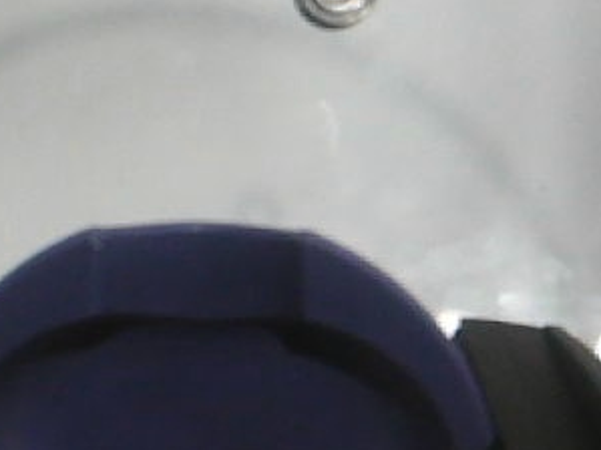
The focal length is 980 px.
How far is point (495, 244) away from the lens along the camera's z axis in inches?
8.38

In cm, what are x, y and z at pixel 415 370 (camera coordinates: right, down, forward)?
(1.0, 1.3, 8.9)

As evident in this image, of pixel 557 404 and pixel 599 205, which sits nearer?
pixel 557 404

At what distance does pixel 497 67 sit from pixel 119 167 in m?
0.080

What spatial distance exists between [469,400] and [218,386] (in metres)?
0.022

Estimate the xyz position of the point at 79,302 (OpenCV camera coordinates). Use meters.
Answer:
(-0.019, 0.007, 0.084)

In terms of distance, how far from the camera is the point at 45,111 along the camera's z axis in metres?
0.196

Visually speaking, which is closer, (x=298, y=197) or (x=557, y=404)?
(x=557, y=404)

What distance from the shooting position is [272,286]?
8.5 cm

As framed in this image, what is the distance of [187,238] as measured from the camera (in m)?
0.084

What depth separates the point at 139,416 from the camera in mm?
88

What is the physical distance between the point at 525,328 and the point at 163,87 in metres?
0.108

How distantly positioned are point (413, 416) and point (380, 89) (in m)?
0.121

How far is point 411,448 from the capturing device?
0.300ft

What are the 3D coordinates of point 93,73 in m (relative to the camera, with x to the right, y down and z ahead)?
(-0.042, -0.031, 0.195)

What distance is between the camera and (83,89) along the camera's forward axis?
0.642 feet

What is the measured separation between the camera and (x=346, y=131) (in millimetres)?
204

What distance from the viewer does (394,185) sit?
0.681ft

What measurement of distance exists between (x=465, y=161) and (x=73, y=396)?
0.446ft

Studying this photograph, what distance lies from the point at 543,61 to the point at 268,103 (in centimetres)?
5.7
